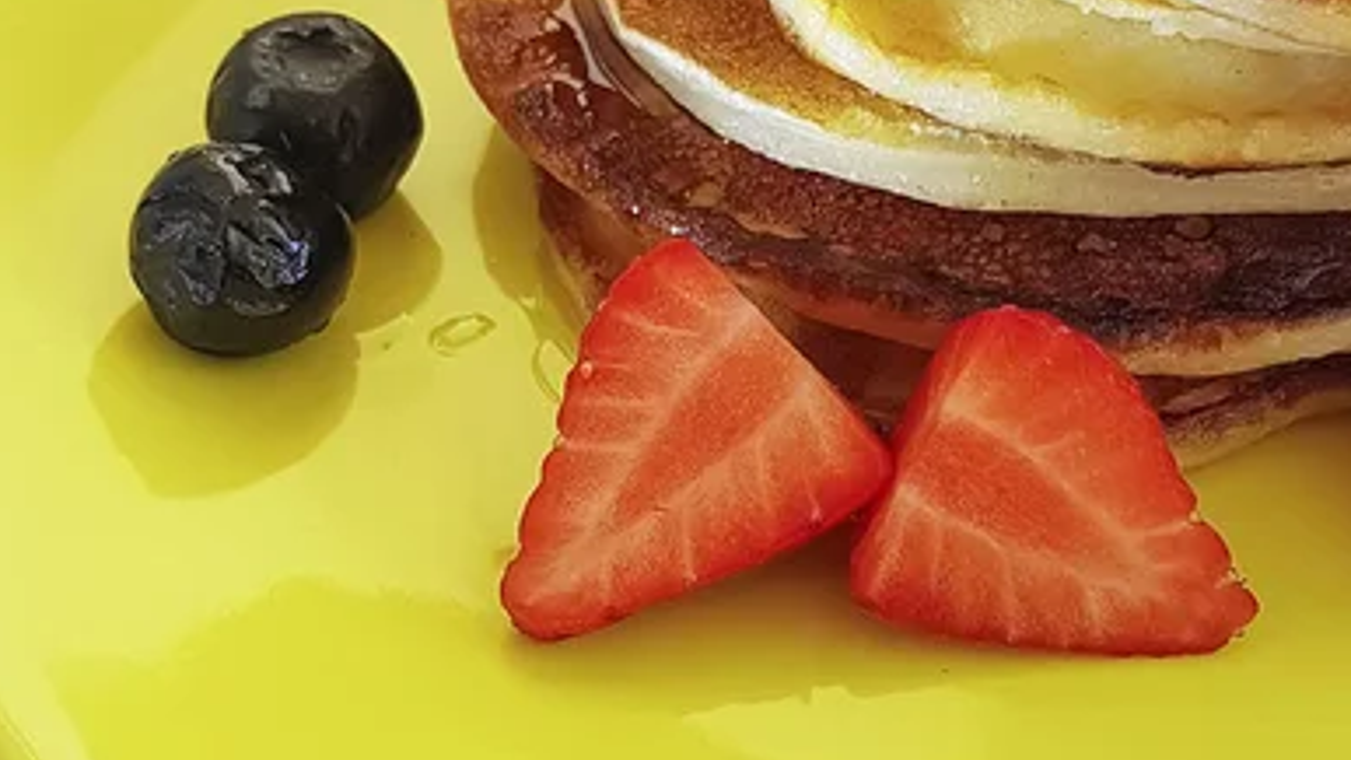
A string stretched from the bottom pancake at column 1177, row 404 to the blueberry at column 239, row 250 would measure 73 mm.
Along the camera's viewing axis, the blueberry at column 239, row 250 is 293 mm out.
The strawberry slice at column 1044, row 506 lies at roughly 275 mm from the camera.
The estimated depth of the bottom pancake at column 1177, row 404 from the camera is 295 mm.
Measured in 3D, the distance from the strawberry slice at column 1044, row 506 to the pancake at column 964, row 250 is 27 mm.
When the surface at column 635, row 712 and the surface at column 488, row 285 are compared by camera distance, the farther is the surface at column 488, row 285.
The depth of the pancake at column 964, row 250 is 294 mm.
